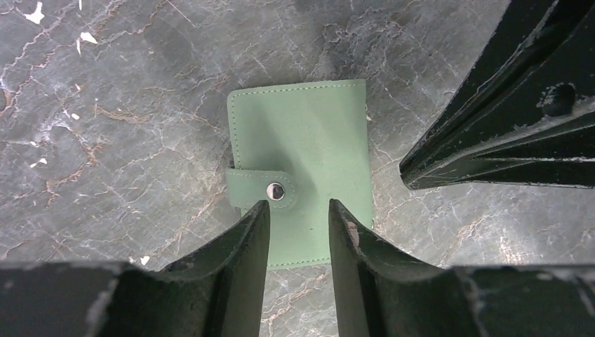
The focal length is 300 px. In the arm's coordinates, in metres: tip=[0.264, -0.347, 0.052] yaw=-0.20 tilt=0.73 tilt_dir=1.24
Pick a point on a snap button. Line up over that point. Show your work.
Snap button: pixel (276, 191)
Going straight down, the gripper lands at: (295, 200)
Offset right in the image ≈ -0.010 m
Offset up in the image ≈ 0.006 m
Image right, in the arm's axes = (cos(yaw), sin(yaw)) = (cos(-0.20), sin(-0.20)) = (0.980, -0.199)
Image up, in the arm's axes = (-sin(yaw), cos(yaw)) = (0.199, 0.980)
Move = offset right * image right + offset up * image up = -0.010 * (0.980, -0.199) + 0.006 * (0.199, 0.980) = (-0.009, 0.008) m
New position = tip + move = (0.264, -0.347) + (-0.009, 0.008) = (0.255, -0.339) m
Distance to move = sqrt((-0.009)^2 + 0.008^2) = 0.012 m
Lined up before moving (within 0.02 m)? 0.012 < 0.02, so yes
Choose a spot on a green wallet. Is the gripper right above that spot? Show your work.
Green wallet: pixel (298, 123)
Going straight down, the gripper lands at: (295, 200)
Offset right in the image ≈ 0.002 m
Offset up in the image ≈ 0.041 m
Image right, in the arm's axes = (cos(yaw), sin(yaw)) = (cos(-0.20), sin(-0.20)) = (0.980, -0.199)
Image up, in the arm's axes = (-sin(yaw), cos(yaw)) = (0.199, 0.980)
Move = offset right * image right + offset up * image up = 0.002 * (0.980, -0.199) + 0.041 * (0.199, 0.980) = (0.010, 0.040) m
New position = tip + move = (0.264, -0.347) + (0.010, 0.040) = (0.274, -0.307) m
Distance to move = sqrt(0.010^2 + 0.040^2) = 0.041 m
Lined up (within 0.02 m)? 0.041 >= 0.02, so no
